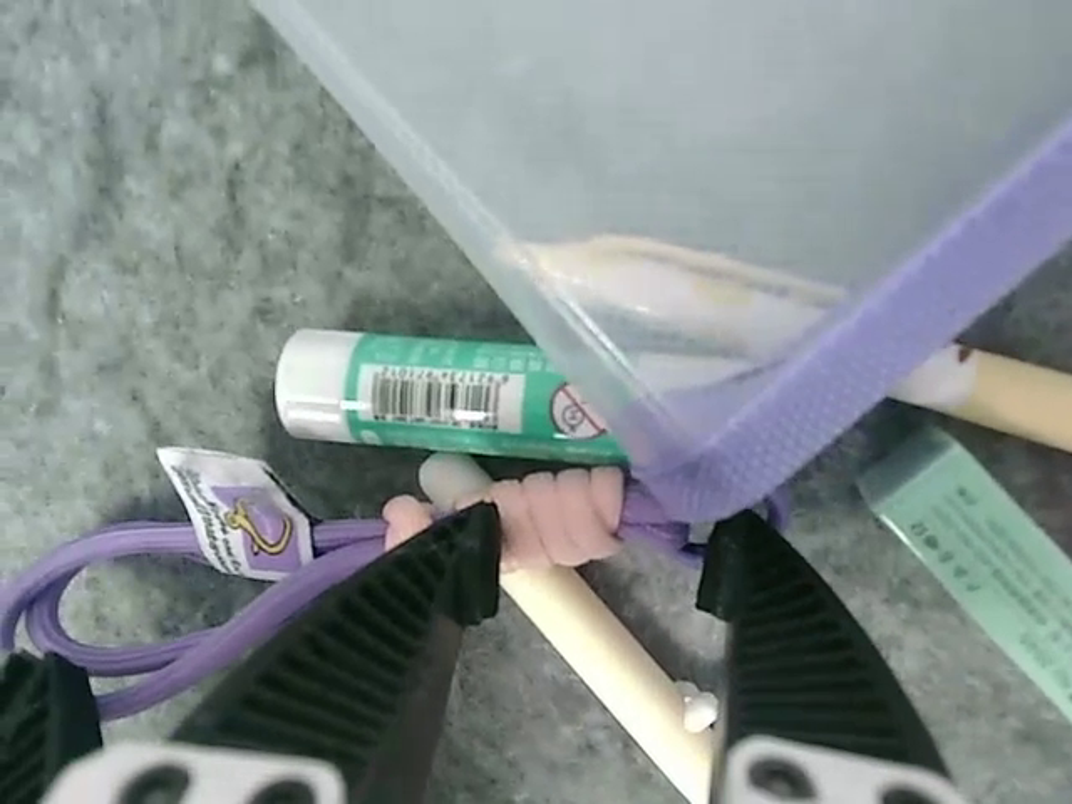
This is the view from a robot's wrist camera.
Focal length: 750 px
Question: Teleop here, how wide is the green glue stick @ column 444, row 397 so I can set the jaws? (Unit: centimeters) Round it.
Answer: About 2 centimeters

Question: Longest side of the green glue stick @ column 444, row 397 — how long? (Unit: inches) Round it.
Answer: About 2 inches

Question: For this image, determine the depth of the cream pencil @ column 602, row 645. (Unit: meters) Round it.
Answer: About 0.14 meters

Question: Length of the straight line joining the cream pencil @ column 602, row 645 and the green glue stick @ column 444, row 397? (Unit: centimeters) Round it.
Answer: About 5 centimeters

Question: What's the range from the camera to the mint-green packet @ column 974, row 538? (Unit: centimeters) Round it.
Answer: About 11 centimeters

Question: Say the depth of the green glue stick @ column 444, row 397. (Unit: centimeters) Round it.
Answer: About 13 centimeters

